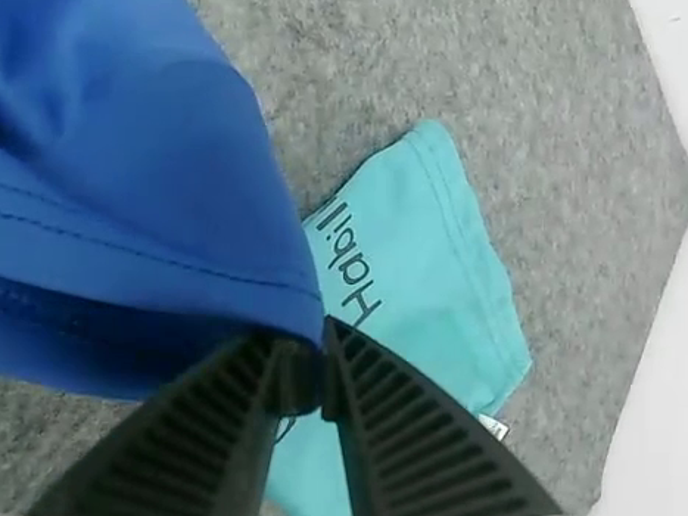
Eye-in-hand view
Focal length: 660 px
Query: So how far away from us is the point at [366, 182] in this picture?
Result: 28.8 cm
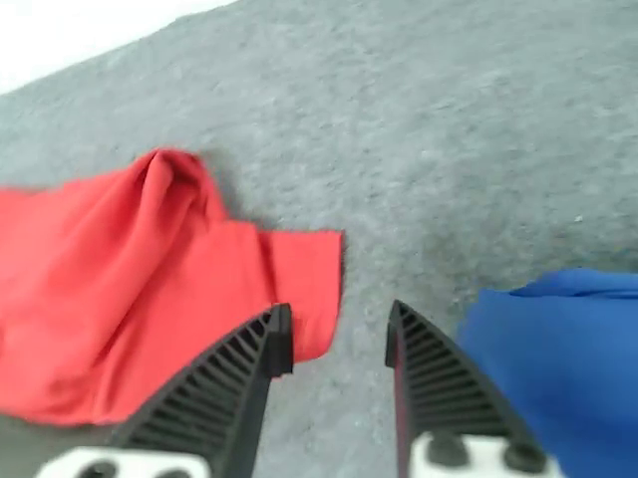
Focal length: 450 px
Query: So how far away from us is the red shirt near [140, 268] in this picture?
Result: 24.2 cm
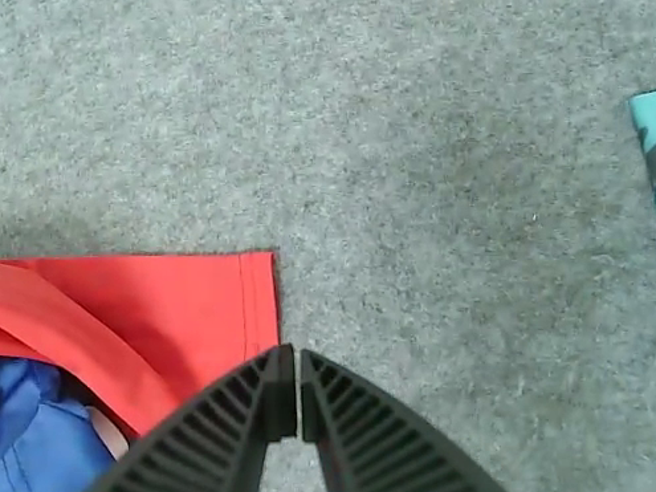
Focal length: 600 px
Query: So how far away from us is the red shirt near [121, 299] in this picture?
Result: 33.3 cm
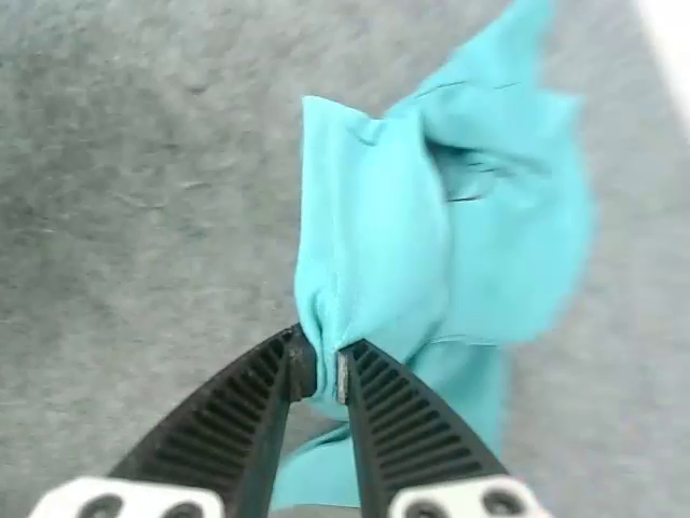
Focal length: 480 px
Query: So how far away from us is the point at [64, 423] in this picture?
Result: 24.6 cm
